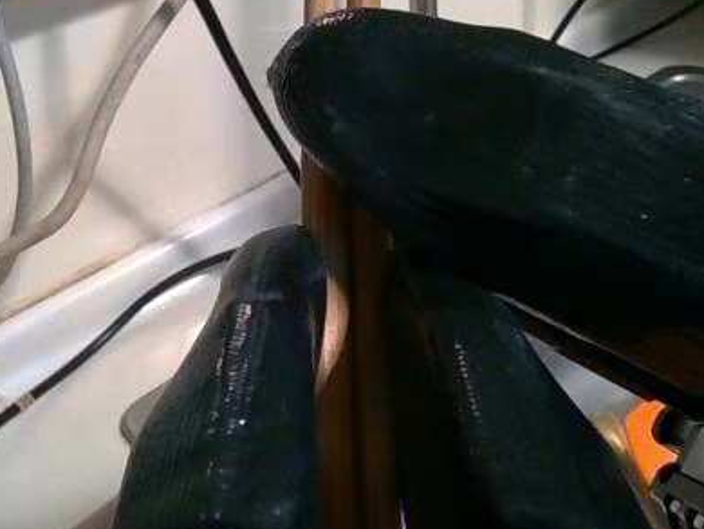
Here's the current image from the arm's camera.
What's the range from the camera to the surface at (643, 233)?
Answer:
approx. 7.8 centimetres
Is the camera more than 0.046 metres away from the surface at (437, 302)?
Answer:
yes
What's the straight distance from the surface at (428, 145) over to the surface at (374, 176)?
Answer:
approx. 0.7 centimetres
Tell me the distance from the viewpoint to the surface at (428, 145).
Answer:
approx. 8.7 centimetres
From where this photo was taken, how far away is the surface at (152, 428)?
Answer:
approx. 6.6 centimetres
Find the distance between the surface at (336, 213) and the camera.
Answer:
approx. 10.8 centimetres
